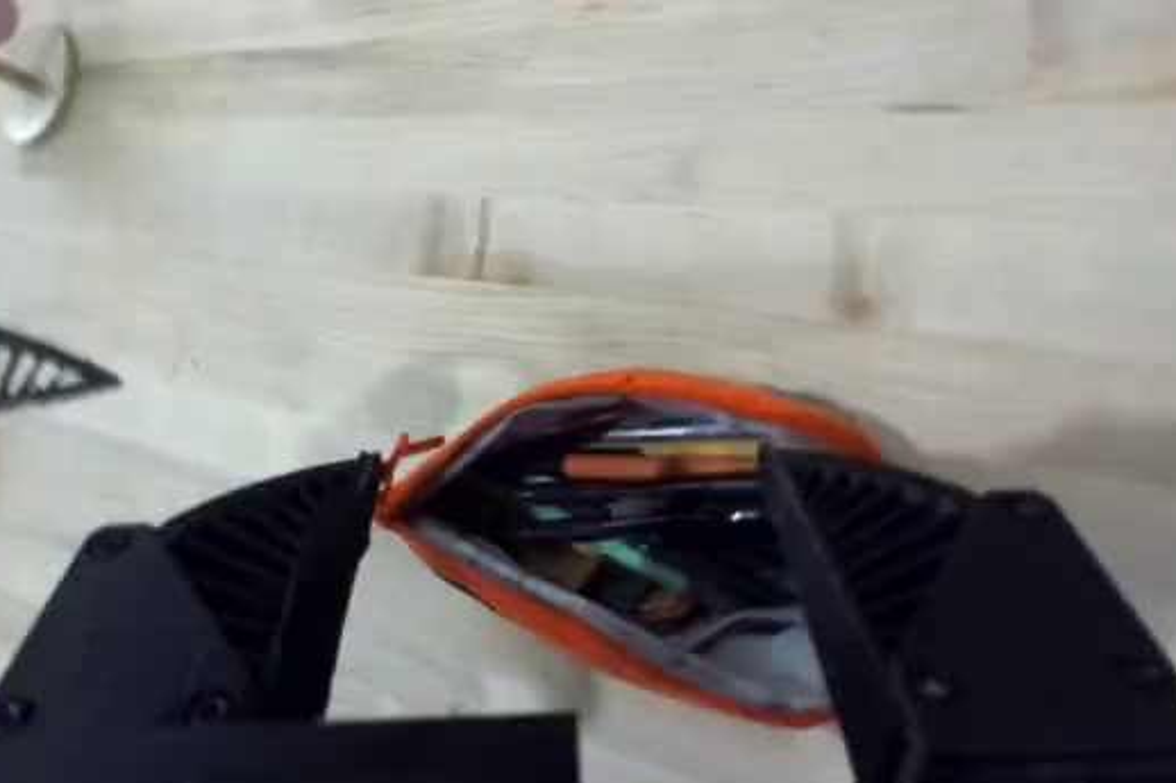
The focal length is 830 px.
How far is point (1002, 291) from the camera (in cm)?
32.4
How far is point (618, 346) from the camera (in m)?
0.401
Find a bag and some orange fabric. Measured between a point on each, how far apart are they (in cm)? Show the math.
Bag: pixel (607, 461), depth: about 35.1 cm
Orange fabric: pixel (738, 398), depth: about 30.0 cm
Offset in the image plane: about 5.2 cm
Depth offset = 35.1 - 30.0 = 5.1 cm
Total distance = sqrt(offset in the image plane^2 + depth offset^2) = sqrt(5.2^2 + 5.1^2) = 7.3 cm
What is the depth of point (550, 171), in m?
0.432
